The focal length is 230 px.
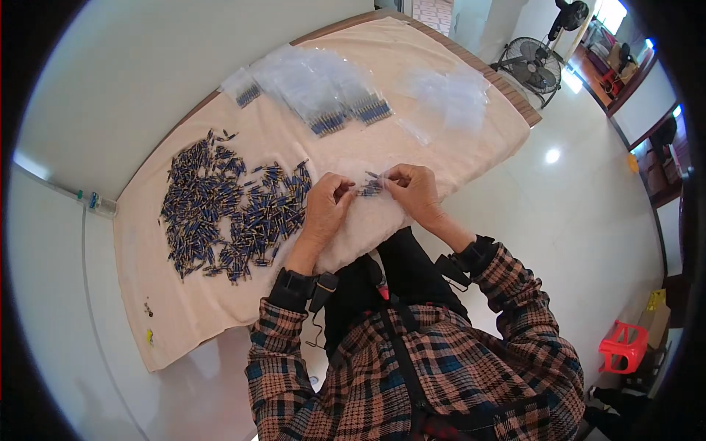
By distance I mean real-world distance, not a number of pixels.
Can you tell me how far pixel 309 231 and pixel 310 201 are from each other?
4.9 centimetres

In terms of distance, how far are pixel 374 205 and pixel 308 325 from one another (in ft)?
4.229

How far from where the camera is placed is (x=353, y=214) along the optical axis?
0.395 m

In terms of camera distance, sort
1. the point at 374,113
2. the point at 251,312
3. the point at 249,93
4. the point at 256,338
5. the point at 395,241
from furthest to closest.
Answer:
1. the point at 395,241
2. the point at 249,93
3. the point at 374,113
4. the point at 251,312
5. the point at 256,338

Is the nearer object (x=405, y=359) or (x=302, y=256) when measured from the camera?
(x=405, y=359)

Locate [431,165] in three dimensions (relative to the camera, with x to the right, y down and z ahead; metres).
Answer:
(0.147, -0.112, 0.400)

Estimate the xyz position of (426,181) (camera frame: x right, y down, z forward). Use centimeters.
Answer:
(11.2, -6.7, 33.2)

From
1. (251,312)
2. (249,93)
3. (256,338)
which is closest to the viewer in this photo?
(256,338)

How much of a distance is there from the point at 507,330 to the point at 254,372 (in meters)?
0.385

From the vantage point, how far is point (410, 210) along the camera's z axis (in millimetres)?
345

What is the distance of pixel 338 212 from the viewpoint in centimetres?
35.8

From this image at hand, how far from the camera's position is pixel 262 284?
15.26 inches

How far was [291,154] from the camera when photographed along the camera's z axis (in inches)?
17.33

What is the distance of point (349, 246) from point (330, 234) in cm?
4.8

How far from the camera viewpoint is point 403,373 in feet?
0.699

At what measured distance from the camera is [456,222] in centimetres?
112.4

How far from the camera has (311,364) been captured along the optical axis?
111.7 centimetres

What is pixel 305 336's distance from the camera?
1338 mm

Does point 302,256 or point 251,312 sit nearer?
point 302,256

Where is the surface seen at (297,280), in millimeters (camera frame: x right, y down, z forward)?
(-87, 87, 337)

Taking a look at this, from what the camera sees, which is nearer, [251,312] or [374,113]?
[251,312]

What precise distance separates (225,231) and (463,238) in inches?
17.74

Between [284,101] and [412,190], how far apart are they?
0.359 metres
